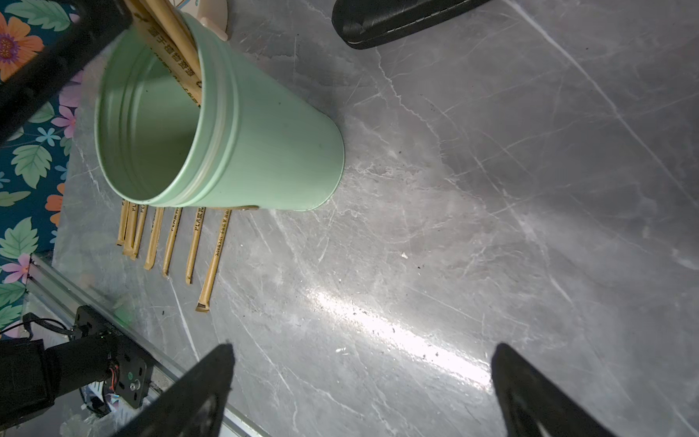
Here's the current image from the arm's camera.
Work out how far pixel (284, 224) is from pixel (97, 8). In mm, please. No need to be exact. 219
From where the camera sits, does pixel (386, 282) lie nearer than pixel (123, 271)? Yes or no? Yes
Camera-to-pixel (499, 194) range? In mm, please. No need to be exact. 213
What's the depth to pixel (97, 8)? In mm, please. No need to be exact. 96
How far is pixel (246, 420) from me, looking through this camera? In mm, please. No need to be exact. 319
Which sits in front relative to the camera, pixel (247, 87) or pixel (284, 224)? pixel (247, 87)
